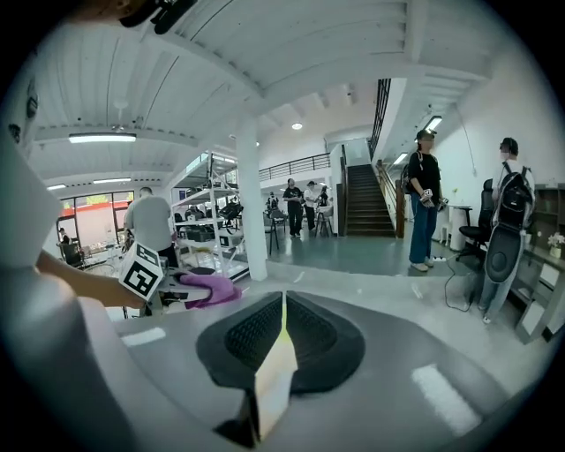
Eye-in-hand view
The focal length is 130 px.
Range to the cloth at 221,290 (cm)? ~30.0 cm
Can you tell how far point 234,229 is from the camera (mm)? ~1902 mm
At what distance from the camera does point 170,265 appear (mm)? ~1422 mm
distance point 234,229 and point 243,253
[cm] ~83.4 cm
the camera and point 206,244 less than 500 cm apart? yes
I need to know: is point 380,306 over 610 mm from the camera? yes
